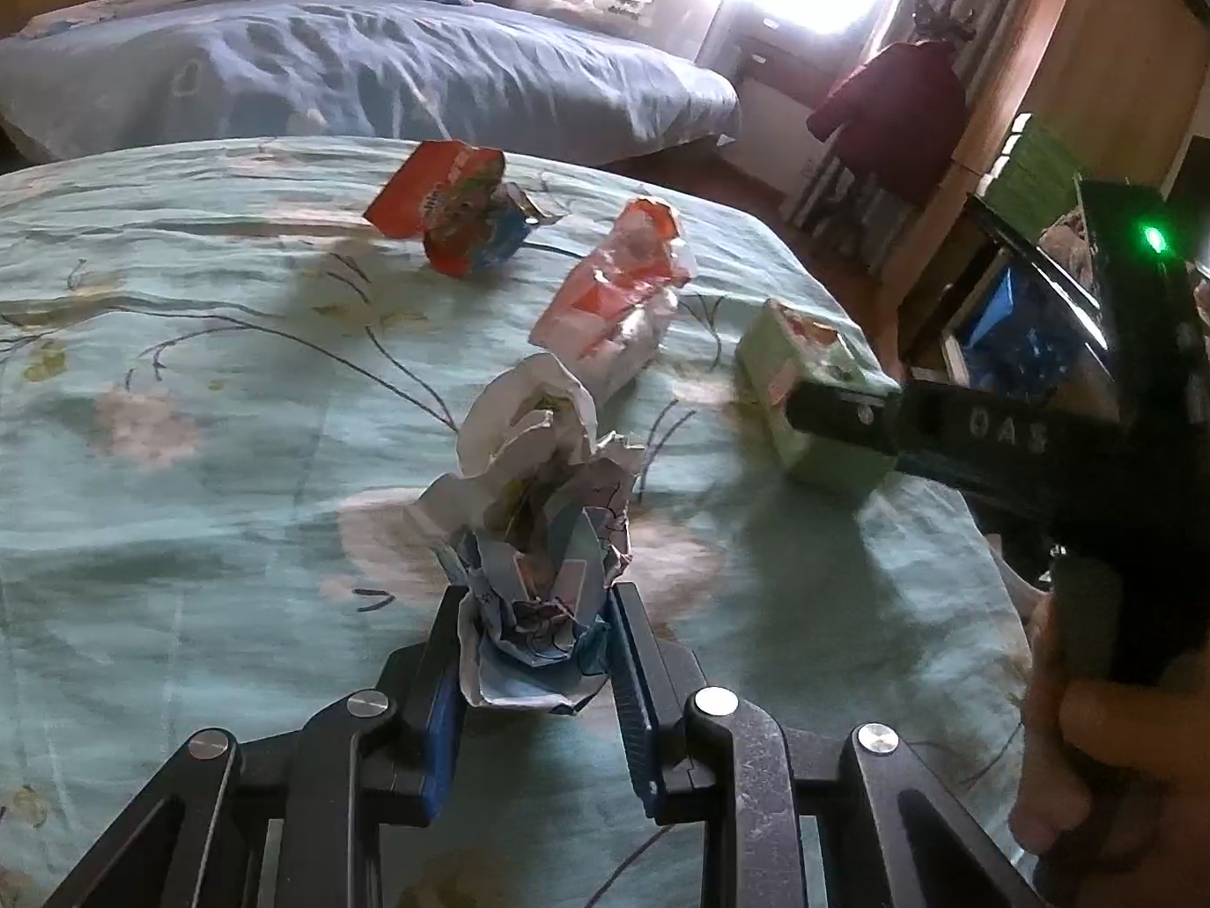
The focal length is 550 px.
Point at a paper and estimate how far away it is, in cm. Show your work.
Location: (529, 526)
Edge pixels: (497, 707), (544, 353)
Apparent size = √((544 − 497)² + (707 − 353)²) = 357 px
Real size ≈ 6.6 cm
Depth = focal length × real size ÷ apparent size = 550 × 6.6 ÷ 357 = 10.2 cm
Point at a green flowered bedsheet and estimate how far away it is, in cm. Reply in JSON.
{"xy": [128, 446], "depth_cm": 13.1}
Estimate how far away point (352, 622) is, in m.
0.122
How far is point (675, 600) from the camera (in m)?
0.151
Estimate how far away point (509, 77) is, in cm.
53.8
